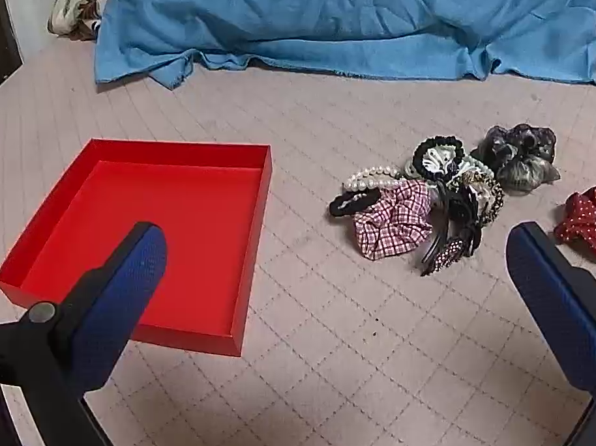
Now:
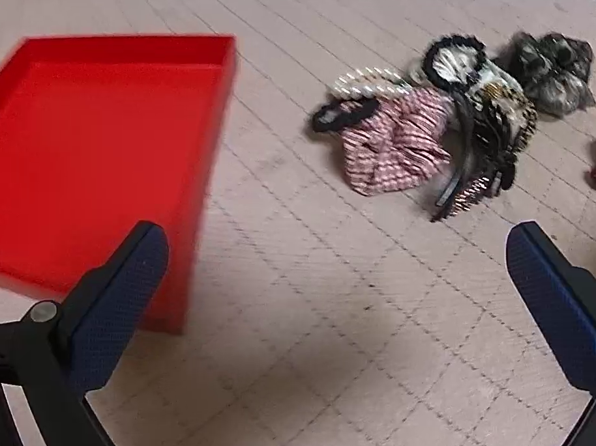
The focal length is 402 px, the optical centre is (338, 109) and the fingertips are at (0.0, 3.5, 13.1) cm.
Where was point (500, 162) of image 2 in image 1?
[472, 230]
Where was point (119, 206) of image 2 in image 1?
[187, 272]
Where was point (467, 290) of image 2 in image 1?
[448, 321]
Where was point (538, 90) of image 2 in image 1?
[507, 172]
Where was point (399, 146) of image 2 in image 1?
[395, 223]
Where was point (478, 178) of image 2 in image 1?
[454, 242]
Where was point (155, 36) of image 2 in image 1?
[202, 144]
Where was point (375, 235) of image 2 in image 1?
[379, 286]
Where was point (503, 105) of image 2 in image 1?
[475, 187]
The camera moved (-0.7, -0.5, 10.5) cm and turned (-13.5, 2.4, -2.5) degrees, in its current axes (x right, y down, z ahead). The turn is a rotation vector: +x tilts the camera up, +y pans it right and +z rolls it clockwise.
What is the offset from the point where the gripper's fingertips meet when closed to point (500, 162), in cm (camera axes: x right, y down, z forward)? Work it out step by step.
In image 1: (472, 230)
Lens distortion: significant, but it mostly cancels in the depth
Without the rotation = (472, 230) rotated by (13.5, -2.4, 2.5) degrees = (445, 136)
Disparity in x = 445 − 500 = -55 px
Pixels from centre = 445 − 338 = 107 px
Depth = (focal length × move right − pixels from centre × move ahead) / disparity = (402 × (-0.7) − 107 × 10.5) / (-55) = (-281.4 − 1123.5) / (-55) = -1404.9 / (-55) = 25.5 cm
Right of the camera ≈ 11.0 cm
Down from the camera ≈ 3.6 cm
Offset = (right, down, depth) − fingertips = (11.0, 3.6, 25.5) − (0.0, 3.5, 13.1) = (11.0, 0.1, 12.4) cm
Between the fingers? no
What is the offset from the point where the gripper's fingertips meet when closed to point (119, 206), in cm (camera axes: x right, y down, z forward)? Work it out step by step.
In image 1: (187, 272)
Lens distortion: too large to triangulate
Depth by eye ≈ 23.3 cm
Right of the camera ≈ -14.6 cm
Down from the camera ≈ 6.4 cm
Offset = (right, down, depth) − fingertips = (-14.6, 6.4, 23.3) − (0.0, 3.5, 13.1) = (-14.6, 2.9, 10.2) cm
Between the fingers? no
